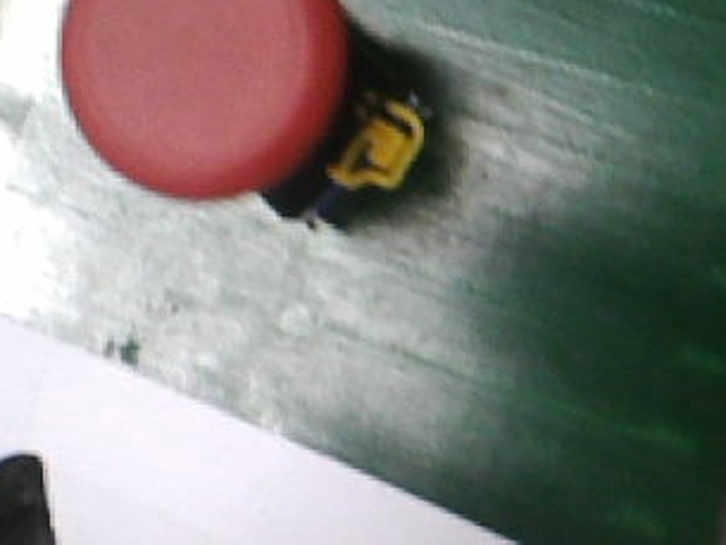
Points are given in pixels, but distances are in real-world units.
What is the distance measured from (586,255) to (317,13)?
0.087 meters

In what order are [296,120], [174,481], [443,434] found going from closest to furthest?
[296,120]
[443,434]
[174,481]

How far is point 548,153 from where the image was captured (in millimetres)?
213

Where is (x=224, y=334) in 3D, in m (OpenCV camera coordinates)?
(-0.026, 0.012, 0.225)

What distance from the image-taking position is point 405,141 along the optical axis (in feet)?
0.658

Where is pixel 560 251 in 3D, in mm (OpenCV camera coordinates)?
(36, -4, 213)

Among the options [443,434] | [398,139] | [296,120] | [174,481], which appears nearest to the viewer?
[296,120]

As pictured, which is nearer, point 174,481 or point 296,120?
point 296,120

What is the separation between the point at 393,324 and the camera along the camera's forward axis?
219 mm

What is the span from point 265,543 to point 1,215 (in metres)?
0.114

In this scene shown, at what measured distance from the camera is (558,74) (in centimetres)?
21.2

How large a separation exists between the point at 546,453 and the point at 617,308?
2.9 cm

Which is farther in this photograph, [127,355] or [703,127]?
[127,355]

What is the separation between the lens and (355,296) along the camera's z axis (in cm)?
22.0

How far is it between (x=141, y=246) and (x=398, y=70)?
0.197 feet

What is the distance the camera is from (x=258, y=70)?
146 mm

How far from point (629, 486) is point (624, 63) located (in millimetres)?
76

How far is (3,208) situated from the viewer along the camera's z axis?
23.2 centimetres

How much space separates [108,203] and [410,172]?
0.195 feet

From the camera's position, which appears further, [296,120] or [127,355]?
[127,355]

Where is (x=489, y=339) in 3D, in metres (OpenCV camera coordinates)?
(0.023, 0.012, 0.216)

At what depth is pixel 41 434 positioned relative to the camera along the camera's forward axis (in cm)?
30.8

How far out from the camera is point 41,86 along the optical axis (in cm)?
22.9
